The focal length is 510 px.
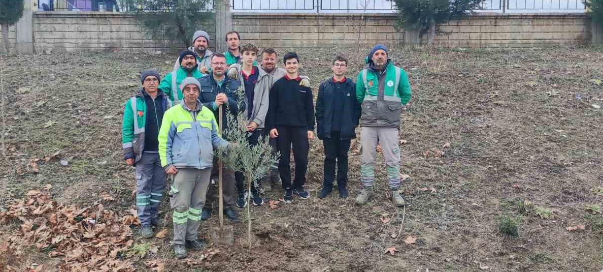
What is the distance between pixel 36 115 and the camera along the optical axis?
9.29 m

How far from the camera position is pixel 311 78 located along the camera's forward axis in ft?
37.8

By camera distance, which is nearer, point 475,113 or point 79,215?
point 79,215

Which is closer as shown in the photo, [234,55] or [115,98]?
[234,55]

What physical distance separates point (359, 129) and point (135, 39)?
27.5 ft

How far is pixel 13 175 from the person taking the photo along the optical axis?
24.0ft

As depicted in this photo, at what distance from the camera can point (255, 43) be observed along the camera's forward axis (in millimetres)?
15251

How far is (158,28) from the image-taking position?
45.1 feet

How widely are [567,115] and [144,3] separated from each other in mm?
10427

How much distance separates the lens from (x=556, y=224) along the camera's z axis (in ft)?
21.1

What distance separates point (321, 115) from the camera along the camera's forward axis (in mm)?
6911

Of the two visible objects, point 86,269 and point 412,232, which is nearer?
point 86,269

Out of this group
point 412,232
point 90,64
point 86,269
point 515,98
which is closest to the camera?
point 86,269

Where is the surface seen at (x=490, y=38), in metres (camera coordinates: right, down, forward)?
(5.73, -2.95, 15.71)

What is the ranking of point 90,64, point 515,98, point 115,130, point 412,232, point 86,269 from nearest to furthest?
1. point 86,269
2. point 412,232
3. point 115,130
4. point 515,98
5. point 90,64

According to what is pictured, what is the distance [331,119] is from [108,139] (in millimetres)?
4012

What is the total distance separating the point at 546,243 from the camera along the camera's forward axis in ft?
19.9

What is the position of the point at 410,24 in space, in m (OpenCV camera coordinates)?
(3.14, -3.22, 14.93)

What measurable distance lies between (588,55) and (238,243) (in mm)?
12080

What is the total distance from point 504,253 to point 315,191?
2.58 meters

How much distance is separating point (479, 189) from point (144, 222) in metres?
4.55

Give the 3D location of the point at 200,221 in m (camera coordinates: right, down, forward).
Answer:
(-1.24, 1.05, 6.22)

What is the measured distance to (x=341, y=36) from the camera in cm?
1535
